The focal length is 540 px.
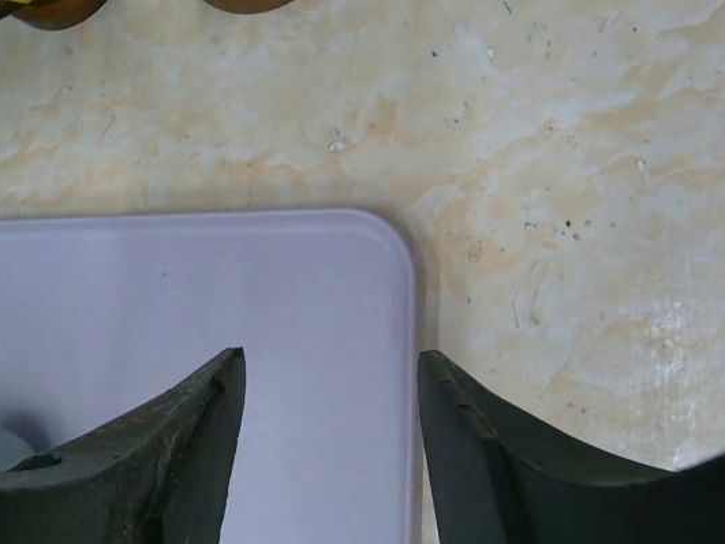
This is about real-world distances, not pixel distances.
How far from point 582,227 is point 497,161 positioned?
0.048m

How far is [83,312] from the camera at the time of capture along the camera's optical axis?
0.308 m

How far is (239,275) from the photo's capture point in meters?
0.280

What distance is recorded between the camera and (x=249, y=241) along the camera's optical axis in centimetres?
28.0

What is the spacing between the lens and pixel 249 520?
272 millimetres

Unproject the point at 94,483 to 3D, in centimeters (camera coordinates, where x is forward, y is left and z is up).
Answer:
(5.9, 3.1, -2.4)

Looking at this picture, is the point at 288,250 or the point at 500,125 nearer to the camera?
the point at 500,125

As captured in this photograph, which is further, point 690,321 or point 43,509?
point 690,321

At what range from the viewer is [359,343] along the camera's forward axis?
0.855 feet

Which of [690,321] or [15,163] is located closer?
[690,321]

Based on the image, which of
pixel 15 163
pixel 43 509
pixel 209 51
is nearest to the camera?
pixel 43 509

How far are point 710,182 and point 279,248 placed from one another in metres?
0.195

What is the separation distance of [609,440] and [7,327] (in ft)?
1.128

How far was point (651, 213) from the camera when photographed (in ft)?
0.754

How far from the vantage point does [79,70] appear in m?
0.320

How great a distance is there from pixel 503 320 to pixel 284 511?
5.73 inches

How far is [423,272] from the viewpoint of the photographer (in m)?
0.256

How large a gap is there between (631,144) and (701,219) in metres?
0.042

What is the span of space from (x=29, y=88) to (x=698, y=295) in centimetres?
38.5

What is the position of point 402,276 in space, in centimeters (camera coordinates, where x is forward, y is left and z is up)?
(25.6, -1.9, -0.2)

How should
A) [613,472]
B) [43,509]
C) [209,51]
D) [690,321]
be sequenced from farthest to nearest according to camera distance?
1. [209,51]
2. [690,321]
3. [613,472]
4. [43,509]

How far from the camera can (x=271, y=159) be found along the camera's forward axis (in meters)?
0.281

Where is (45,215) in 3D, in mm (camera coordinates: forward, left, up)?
(322, 195, 35)
